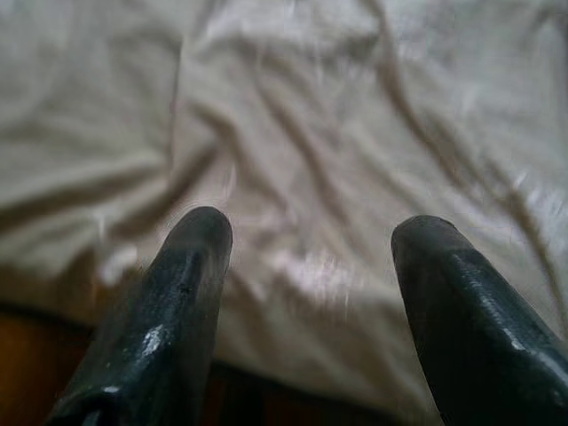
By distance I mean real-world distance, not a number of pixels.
The distance from the spot at pixel [17, 15] to the spot at pixel [352, 137] is 0.32 m.
The range from the camera to the spot at pixel [535, 111] is 0.39 m.
From the lens, the spot at pixel [459, 136] is about 0.35 m away.
The estimated depth of the spot at pixel [238, 40] from the camera is 0.34 m.
The spot at pixel [551, 283] lies at roughly 0.32 m from the camera.
The straight-line distance between the spot at pixel [459, 136] and the spot at pixel [238, 40] is 0.23 m.
